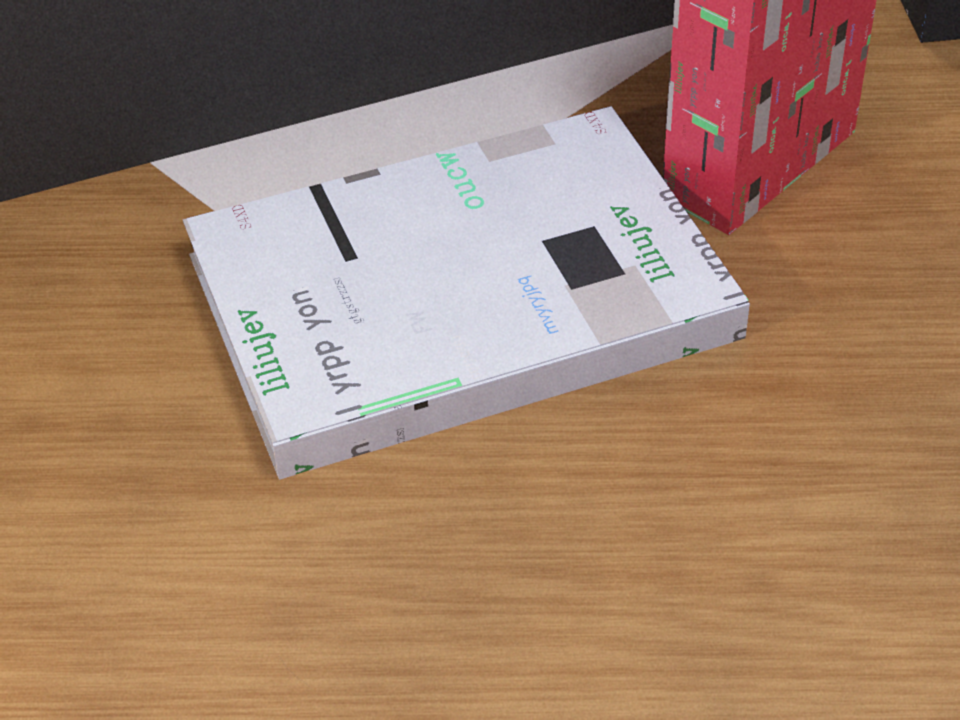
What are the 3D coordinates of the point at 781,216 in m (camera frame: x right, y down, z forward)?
(0.127, -0.061, 0.745)

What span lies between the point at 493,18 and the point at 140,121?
0.165m

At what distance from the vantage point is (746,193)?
0.729m

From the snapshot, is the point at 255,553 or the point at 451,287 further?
the point at 451,287

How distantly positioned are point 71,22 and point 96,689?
0.918 feet

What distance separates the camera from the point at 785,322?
701mm

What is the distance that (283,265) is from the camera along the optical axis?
0.702m

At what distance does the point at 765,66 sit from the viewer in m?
0.685

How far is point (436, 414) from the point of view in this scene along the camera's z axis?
2.161 feet

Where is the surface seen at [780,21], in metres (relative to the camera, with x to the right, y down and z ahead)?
(0.115, -0.130, 0.676)

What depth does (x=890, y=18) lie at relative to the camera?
840 mm

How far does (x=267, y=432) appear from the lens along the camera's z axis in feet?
2.174

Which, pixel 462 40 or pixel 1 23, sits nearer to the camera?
pixel 1 23

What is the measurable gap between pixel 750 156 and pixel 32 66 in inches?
11.63

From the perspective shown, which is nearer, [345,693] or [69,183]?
[345,693]

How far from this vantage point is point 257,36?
75.5 centimetres

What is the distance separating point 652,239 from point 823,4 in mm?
114
